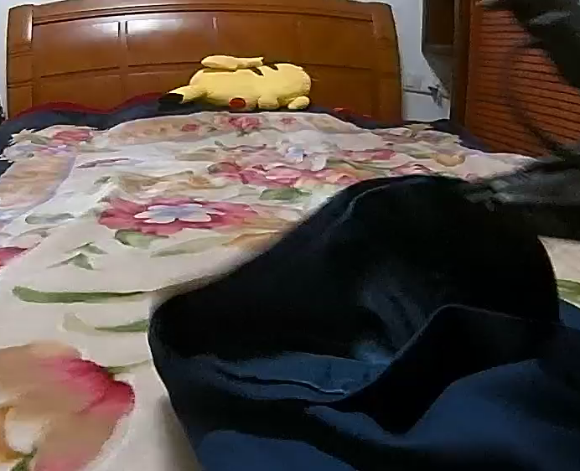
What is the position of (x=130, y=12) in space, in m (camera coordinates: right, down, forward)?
(-0.540, -0.848, 1.721)

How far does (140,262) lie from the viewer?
0.494m

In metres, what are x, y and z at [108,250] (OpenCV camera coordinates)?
(-0.191, 0.011, 0.527)

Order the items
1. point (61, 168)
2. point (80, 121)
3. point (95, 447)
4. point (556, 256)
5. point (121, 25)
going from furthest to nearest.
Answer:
point (121, 25) > point (80, 121) > point (61, 168) > point (556, 256) > point (95, 447)

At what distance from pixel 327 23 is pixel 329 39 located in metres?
0.072

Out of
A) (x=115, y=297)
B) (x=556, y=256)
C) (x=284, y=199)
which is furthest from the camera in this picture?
(x=284, y=199)

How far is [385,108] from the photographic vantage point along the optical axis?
2022 mm

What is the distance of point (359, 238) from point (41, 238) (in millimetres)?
451

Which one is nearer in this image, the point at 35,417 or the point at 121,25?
the point at 35,417

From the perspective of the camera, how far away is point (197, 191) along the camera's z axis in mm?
808

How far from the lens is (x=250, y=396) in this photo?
7.99 inches

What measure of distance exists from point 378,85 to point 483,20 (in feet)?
1.736

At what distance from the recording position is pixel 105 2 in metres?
1.698

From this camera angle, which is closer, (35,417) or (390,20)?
(35,417)

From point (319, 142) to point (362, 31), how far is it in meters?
0.853

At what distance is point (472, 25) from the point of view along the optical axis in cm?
167.6

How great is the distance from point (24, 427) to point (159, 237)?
13.24 inches

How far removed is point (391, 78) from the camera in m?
2.027

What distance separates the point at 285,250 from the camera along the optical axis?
26.2cm

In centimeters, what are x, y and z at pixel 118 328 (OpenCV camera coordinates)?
(-12.7, 6.7, 36.5)

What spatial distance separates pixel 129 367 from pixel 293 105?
4.821ft

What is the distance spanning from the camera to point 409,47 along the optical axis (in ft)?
6.902

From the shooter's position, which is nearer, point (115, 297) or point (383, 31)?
point (115, 297)
